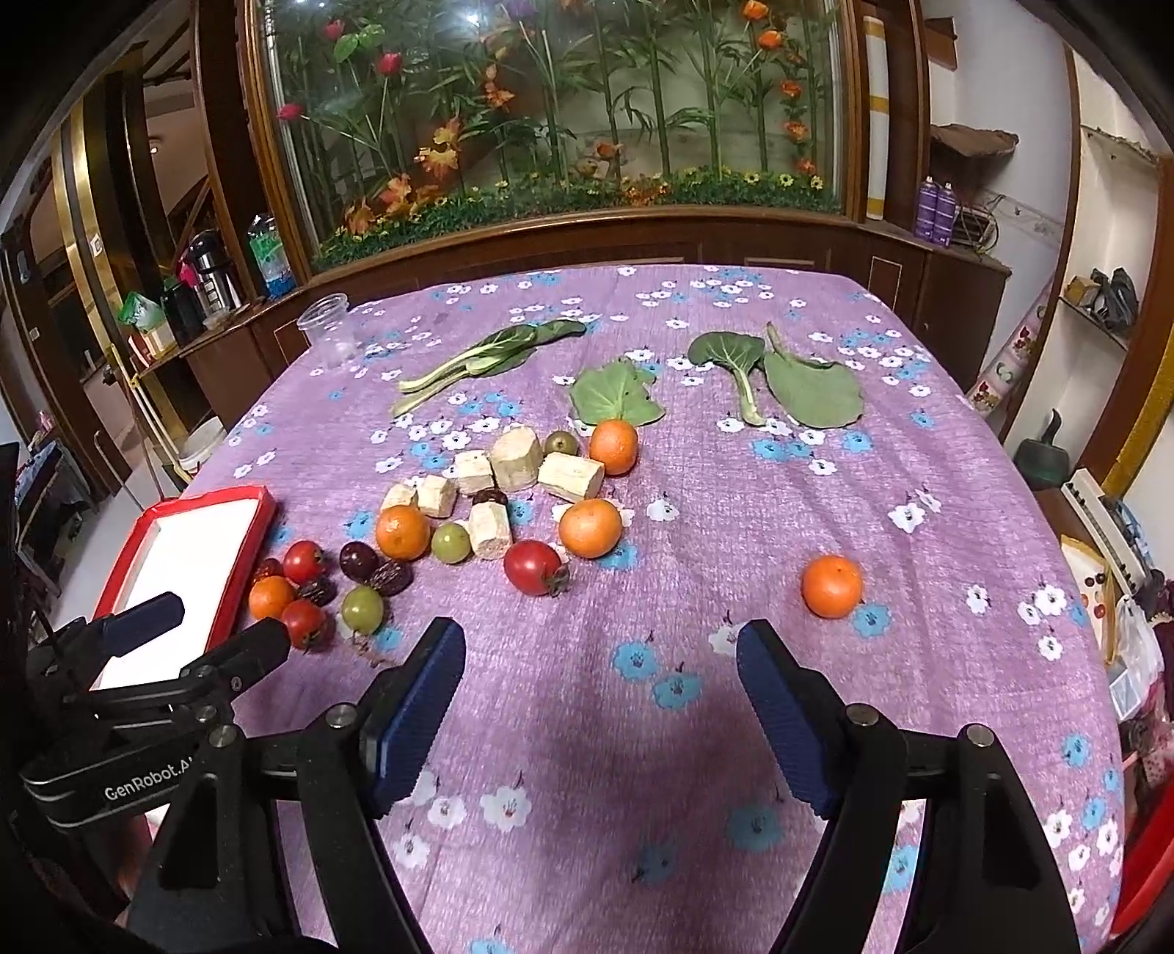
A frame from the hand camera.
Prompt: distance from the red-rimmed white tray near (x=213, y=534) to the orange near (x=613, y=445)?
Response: 37.1 cm

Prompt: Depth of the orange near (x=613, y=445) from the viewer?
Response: 28.8 cm

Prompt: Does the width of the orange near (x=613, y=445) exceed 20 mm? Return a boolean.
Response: true

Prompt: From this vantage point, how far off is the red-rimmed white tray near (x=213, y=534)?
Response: 30.3 cm

